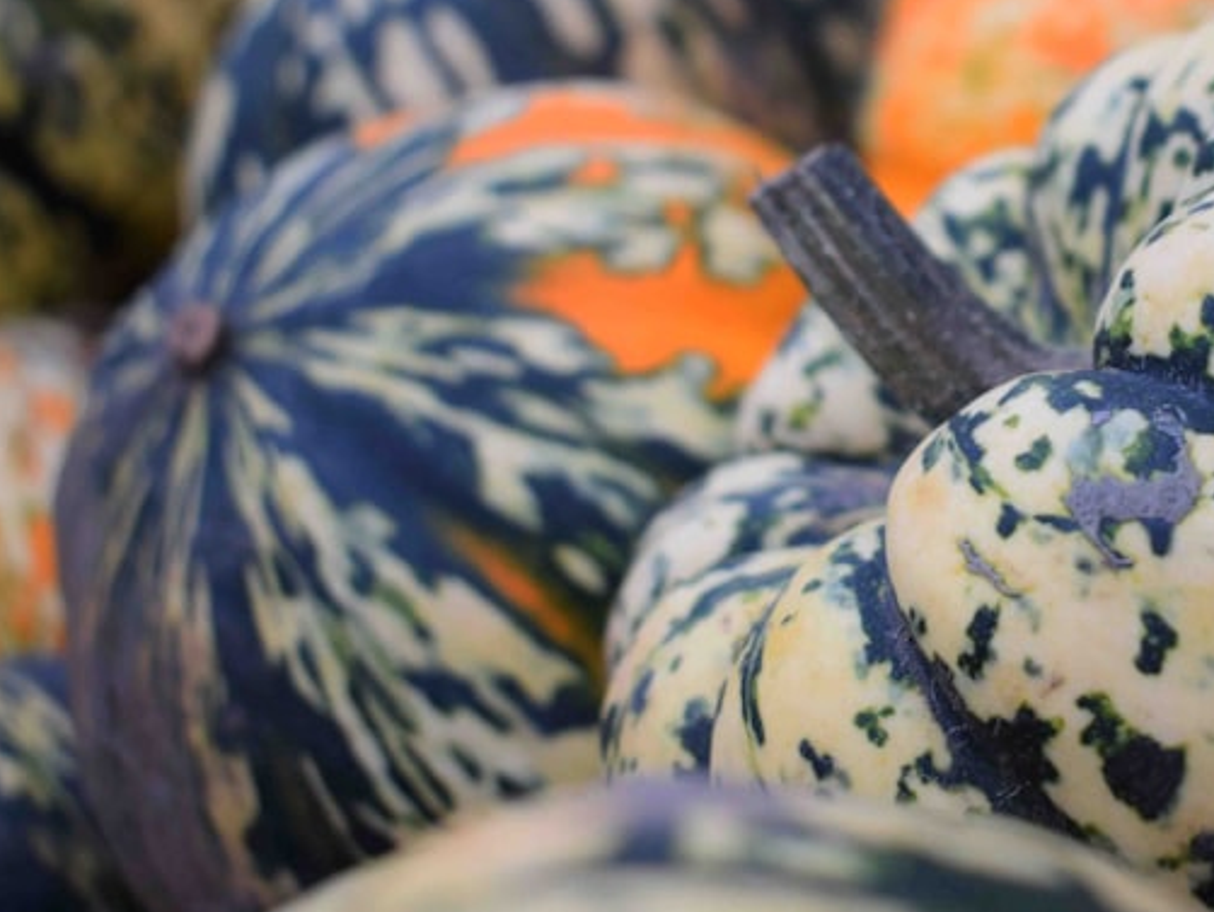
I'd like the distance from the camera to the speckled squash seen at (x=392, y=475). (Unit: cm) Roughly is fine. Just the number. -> 40
